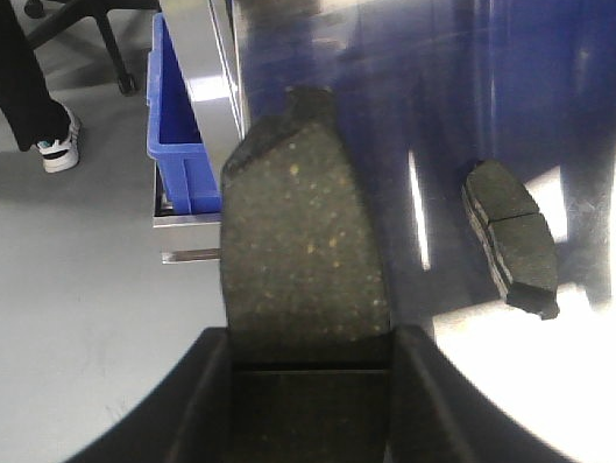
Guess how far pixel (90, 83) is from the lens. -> approximately 176.6 centimetres
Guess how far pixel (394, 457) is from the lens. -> approximately 11.6 centimetres
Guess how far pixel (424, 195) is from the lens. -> approximately 38.6 centimetres
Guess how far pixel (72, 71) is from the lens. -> approximately 180.7 centimetres
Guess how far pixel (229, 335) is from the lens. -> approximately 11.4 centimetres
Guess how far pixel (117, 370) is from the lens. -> approximately 120.8 centimetres
